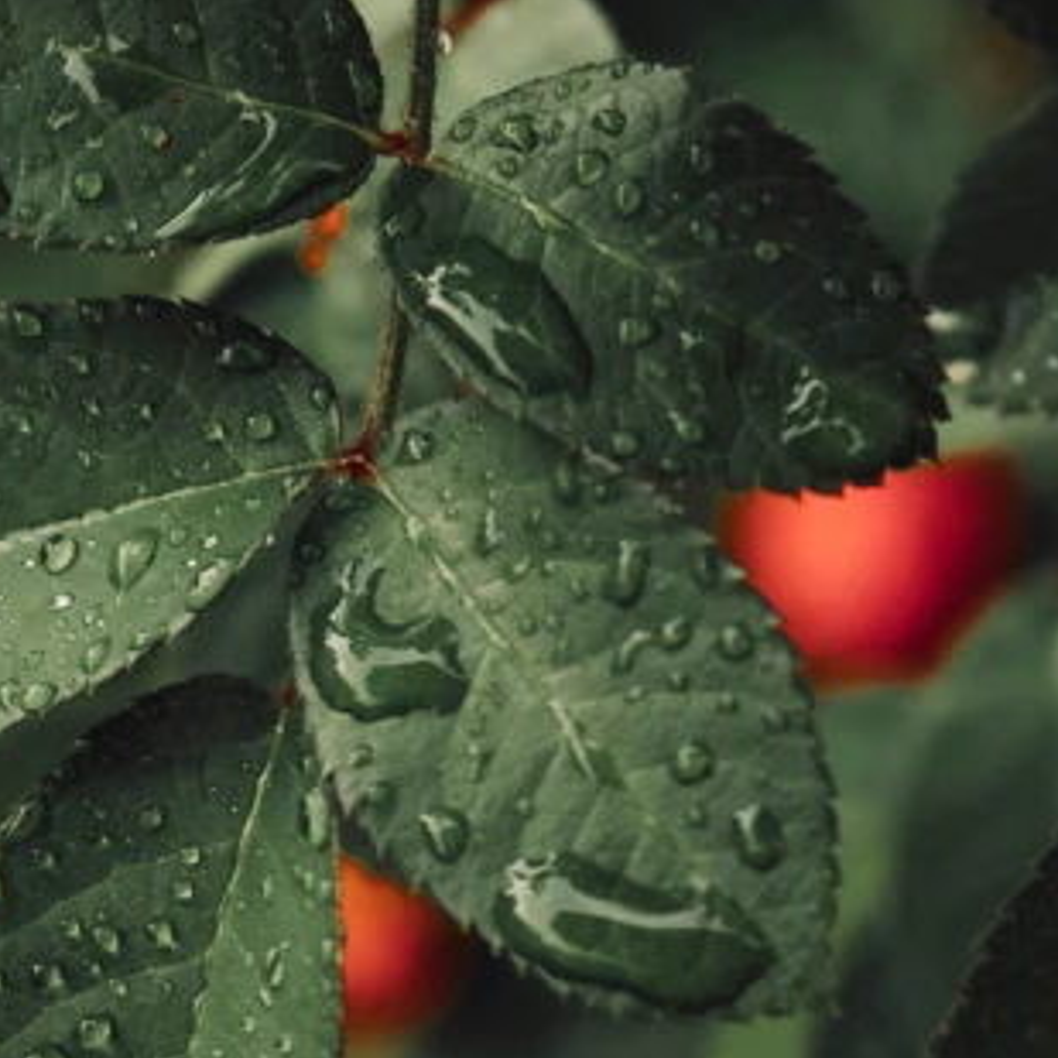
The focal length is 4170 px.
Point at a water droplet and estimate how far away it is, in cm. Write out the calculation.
Position in the image: (628, 936)
Edges: (501, 895), (765, 970)
Size in pixels = sqrt((765 - 501)**2 + (970 - 895)**2) = 274 px
Real size ~ 1.2 cm
Depth = focal length * real size / size in pixels = 4170 * 1.2 / 274 = 18.3 cm
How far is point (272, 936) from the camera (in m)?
0.198
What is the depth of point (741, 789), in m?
0.189
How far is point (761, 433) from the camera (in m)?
0.198
